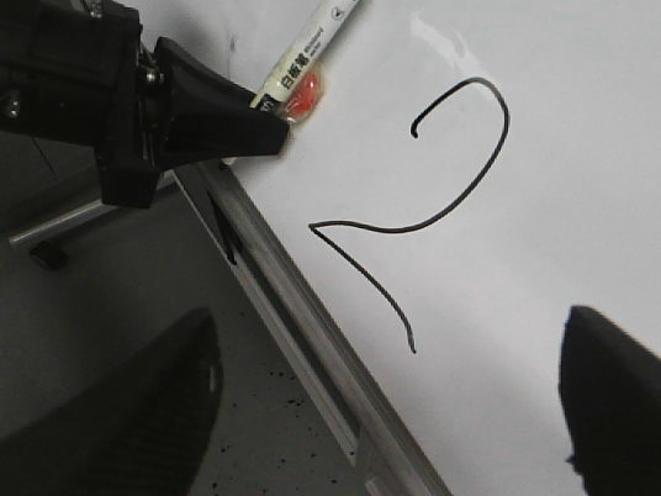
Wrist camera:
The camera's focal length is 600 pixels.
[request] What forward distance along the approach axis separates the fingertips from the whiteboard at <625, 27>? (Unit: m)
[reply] 0.158
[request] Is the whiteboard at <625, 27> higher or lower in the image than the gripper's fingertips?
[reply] higher
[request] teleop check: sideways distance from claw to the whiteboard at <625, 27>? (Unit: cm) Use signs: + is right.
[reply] +9.5
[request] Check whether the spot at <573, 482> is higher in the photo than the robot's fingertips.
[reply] no
